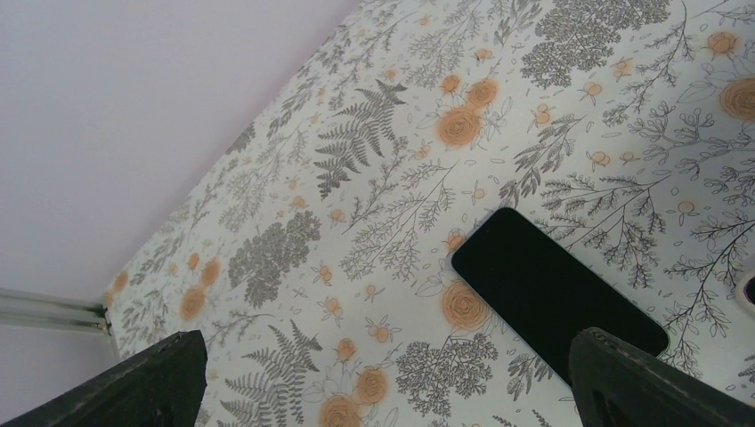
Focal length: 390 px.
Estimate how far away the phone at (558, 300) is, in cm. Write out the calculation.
Actual size ≈ 7.0 cm
Endpoints: (521, 338), (589, 270)
Apparent size = √((589 − 521)² + (338 − 270)²) = 96 px
Depth = focal length × actual size / apparent size = 390 × 7.0 / 96 = 28.4 cm
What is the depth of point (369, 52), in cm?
48.0
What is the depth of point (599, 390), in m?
0.08
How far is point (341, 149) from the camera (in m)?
0.44
